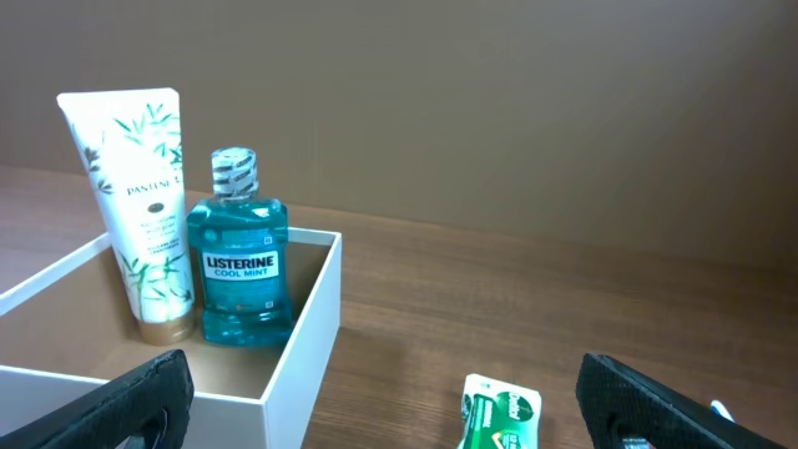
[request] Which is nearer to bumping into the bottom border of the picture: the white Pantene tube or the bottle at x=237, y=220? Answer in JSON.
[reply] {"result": "the bottle"}
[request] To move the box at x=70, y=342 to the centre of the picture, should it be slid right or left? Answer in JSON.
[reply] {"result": "right"}
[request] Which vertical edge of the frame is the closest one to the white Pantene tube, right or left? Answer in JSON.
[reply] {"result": "left"}
